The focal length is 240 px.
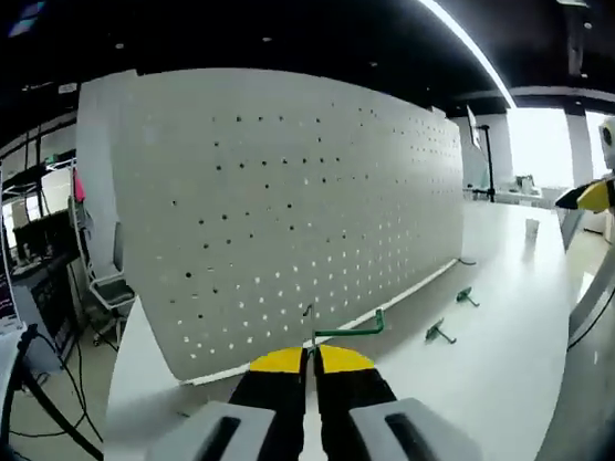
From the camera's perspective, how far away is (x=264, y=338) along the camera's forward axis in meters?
0.281

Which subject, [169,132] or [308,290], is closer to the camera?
[169,132]

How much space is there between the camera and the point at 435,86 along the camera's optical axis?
134.25 inches

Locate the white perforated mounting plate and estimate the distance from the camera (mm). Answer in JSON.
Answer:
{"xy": [280, 221], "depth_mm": 271}

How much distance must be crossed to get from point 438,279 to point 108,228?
258.7cm

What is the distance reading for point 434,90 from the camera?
11.624ft

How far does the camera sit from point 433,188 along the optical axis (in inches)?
17.22

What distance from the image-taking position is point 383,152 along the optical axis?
0.344m

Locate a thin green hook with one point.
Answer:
(352, 332)

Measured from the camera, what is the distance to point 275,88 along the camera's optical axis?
9.48 inches

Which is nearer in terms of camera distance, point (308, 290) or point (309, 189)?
point (309, 189)

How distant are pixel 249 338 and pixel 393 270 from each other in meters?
0.269

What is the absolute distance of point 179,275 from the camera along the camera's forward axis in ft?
0.717

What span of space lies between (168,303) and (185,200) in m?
0.113

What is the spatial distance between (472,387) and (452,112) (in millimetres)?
6223

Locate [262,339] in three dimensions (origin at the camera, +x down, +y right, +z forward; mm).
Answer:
(143, -59, 279)

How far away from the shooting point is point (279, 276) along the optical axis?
28.0 centimetres

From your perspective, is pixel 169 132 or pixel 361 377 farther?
pixel 169 132

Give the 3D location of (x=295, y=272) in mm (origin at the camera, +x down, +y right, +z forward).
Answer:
(53, -15, 291)

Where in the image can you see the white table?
(501, 332)
